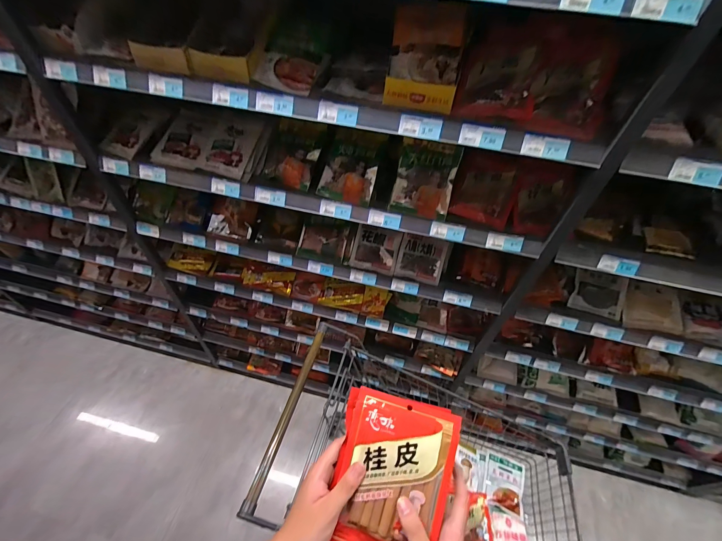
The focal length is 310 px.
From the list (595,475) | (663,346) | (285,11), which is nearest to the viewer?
(285,11)

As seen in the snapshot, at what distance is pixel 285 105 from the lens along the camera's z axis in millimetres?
605

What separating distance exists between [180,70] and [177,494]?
5.044ft

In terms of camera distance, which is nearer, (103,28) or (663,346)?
(103,28)

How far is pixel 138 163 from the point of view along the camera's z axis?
0.805m

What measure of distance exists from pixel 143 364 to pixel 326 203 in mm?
1399

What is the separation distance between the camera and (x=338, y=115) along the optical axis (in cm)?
59.3

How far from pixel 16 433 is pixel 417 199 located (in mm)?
1836

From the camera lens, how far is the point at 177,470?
4.393 feet

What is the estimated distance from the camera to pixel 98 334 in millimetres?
1596

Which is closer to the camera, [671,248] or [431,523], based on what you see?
[431,523]

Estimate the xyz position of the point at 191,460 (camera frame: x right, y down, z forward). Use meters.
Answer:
(-0.749, 0.837, 1.363)

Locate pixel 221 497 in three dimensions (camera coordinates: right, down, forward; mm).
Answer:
(-594, 965, 1314)

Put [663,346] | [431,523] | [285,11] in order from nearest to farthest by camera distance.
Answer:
1. [431,523]
2. [285,11]
3. [663,346]

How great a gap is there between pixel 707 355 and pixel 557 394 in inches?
17.44

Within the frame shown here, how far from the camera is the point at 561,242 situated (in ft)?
2.211

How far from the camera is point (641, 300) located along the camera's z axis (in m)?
0.820

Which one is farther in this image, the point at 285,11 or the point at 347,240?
the point at 347,240

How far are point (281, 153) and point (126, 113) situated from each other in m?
0.424

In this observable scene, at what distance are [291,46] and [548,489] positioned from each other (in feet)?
4.335

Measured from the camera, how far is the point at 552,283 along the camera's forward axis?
868mm

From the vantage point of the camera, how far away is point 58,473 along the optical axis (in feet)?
4.095

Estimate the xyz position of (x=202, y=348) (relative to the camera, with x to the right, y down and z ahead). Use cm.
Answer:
(-79.1, 38.9, 154.6)
